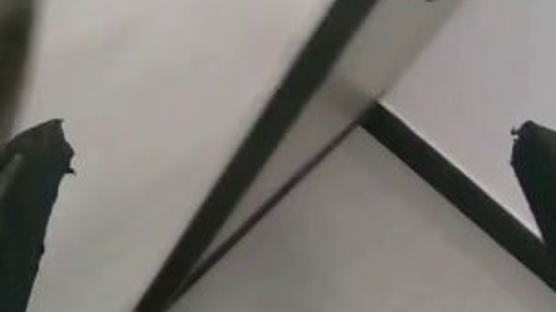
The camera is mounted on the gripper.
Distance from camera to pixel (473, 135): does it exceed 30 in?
Yes.
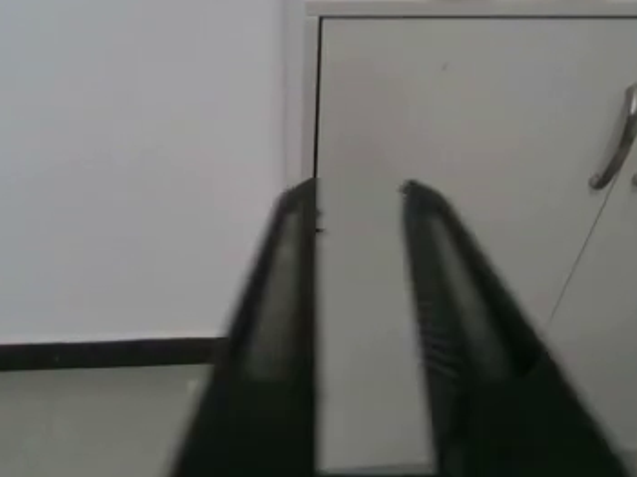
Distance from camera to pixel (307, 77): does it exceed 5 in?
Yes.
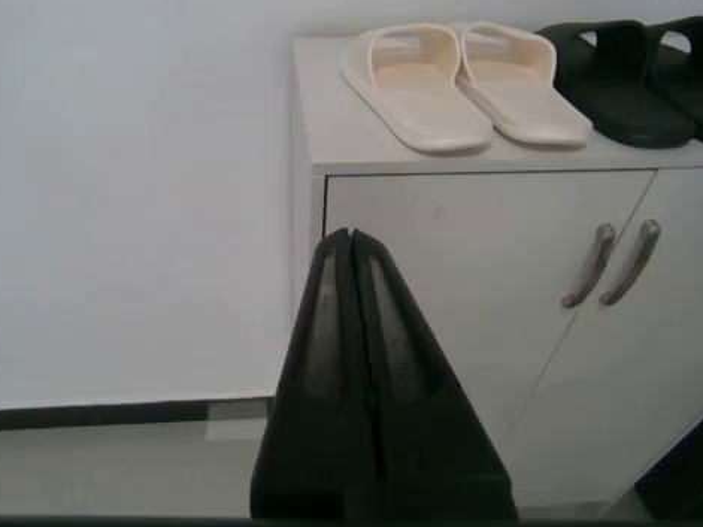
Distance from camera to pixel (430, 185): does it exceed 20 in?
No.
